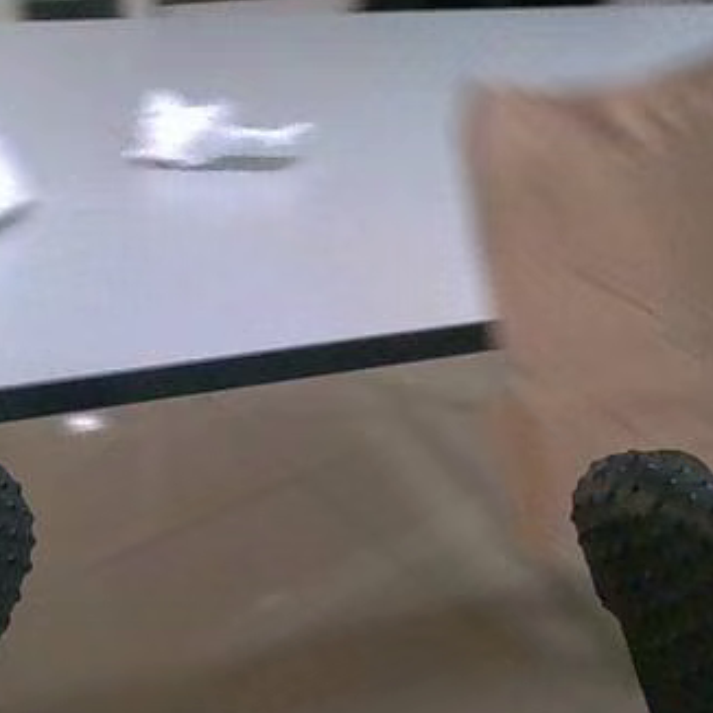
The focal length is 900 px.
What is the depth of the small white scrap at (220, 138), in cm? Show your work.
Actual size ≈ 10.1 cm
Opposite edges: (136, 124), (298, 151)
Size in the image = √((298 - 136)² + (151 - 124)²) = 164 px
Distance from the camera = focal length × actual size / size in the image = 900 × 10.1 / 164 = 55.4 cm
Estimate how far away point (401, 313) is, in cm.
35.8
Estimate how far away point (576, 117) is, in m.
0.283
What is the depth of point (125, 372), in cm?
31.8
